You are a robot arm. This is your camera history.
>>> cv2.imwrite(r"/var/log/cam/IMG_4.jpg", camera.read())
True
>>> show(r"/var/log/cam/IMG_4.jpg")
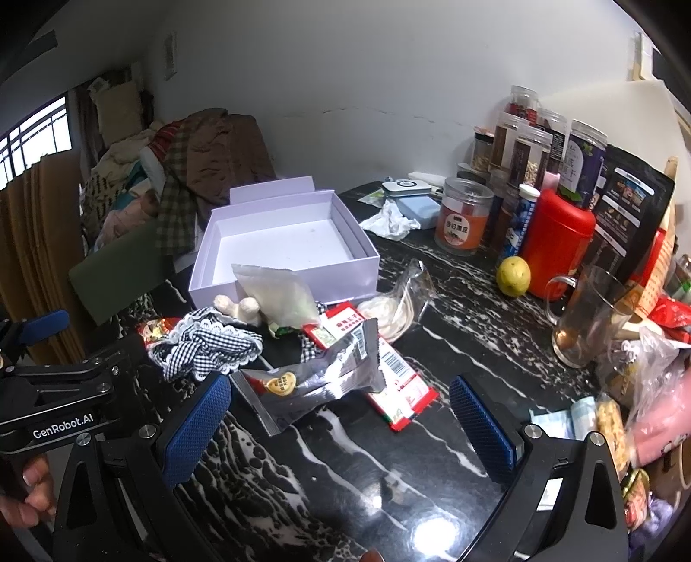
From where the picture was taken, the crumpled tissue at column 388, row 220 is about 0.478 m away.
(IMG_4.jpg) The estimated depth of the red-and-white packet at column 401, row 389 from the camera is 0.226 m.
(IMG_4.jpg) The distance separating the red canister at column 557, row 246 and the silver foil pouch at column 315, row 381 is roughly 0.349 m.
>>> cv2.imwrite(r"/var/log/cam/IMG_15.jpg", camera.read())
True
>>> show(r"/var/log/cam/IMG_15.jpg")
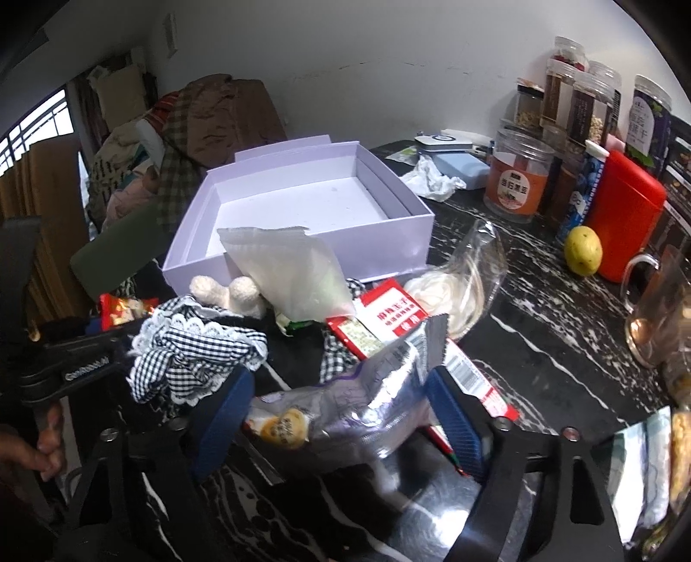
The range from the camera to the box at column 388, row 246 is 0.207 m.
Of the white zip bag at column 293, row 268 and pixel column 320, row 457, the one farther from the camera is the white zip bag at column 293, row 268.
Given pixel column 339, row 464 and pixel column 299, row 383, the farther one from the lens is pixel column 299, row 383.
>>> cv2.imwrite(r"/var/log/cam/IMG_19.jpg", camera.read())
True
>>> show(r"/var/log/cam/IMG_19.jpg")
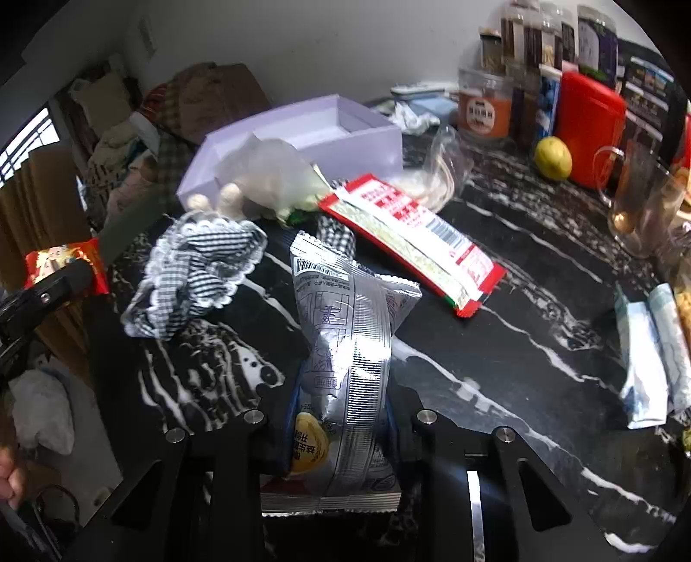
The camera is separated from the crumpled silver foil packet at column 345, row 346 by 0.097 m.
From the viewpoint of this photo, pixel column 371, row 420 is 0.087 m away.
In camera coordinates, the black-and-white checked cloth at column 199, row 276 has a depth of 0.159 m.
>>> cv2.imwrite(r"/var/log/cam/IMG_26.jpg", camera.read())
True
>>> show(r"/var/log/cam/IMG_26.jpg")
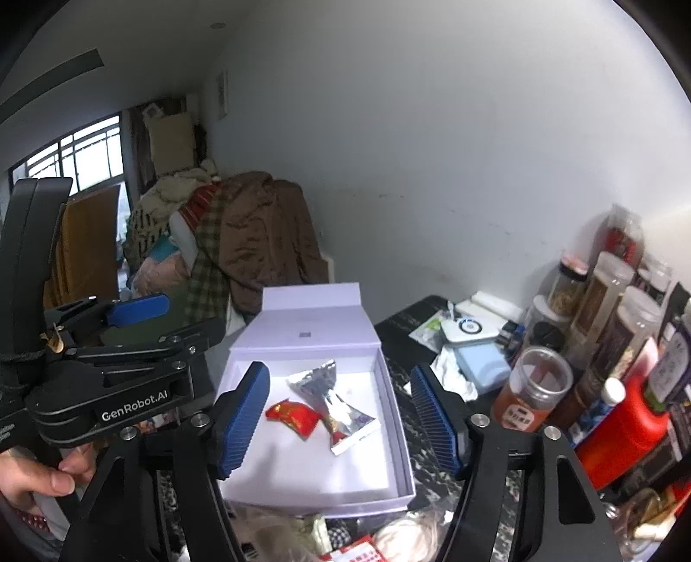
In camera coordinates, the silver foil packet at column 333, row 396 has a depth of 0.303 m.
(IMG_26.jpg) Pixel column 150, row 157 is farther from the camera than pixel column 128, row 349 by 1.959 m.
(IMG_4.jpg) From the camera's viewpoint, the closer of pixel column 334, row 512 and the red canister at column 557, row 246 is pixel column 334, row 512.
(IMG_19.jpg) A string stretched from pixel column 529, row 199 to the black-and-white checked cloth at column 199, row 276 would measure 0.309 m.
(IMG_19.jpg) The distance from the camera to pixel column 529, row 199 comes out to 0.213 m.
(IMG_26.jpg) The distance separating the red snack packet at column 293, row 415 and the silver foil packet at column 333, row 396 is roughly 0.055 m.
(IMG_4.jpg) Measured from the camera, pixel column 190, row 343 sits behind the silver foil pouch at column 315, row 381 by 0.032 m.
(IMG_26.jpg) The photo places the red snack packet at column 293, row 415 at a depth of 0.295 m.
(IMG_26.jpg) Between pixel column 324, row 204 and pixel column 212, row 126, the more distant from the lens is pixel column 212, row 126.
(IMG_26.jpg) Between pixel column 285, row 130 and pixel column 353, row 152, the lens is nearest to pixel column 353, row 152.
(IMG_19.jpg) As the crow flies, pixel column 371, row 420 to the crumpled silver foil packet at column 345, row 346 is 0.029 m.
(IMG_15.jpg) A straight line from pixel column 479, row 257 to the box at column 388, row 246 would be 0.072 m long.
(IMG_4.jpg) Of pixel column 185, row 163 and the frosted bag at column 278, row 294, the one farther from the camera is pixel column 185, row 163.
